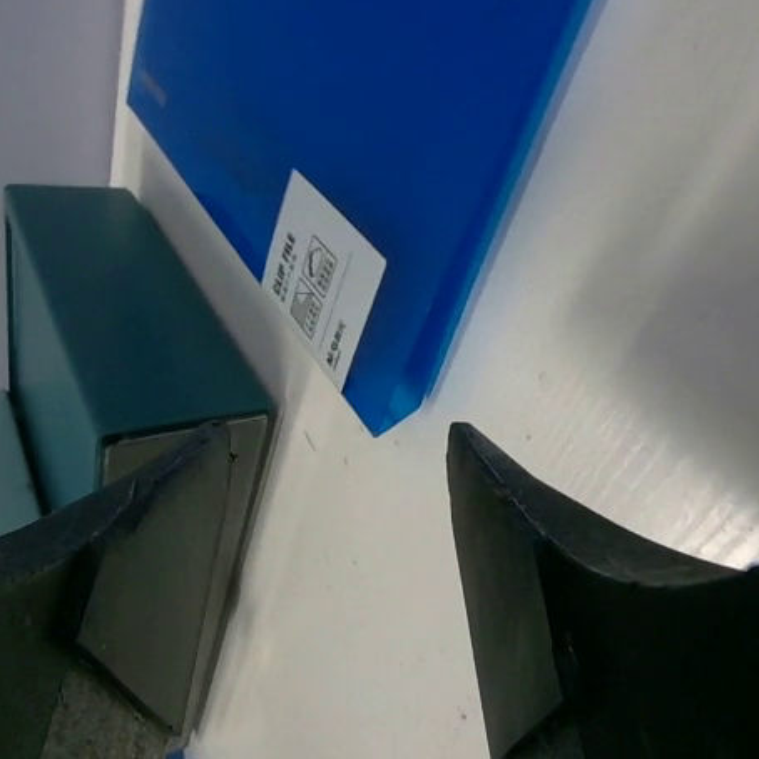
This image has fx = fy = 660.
jaw tips to the dark teal drawer box @ [121, 333] forward along the approach axis ... 5.0in
the dark teal drawer box @ [121, 333] horizontal side vs hand ... Left
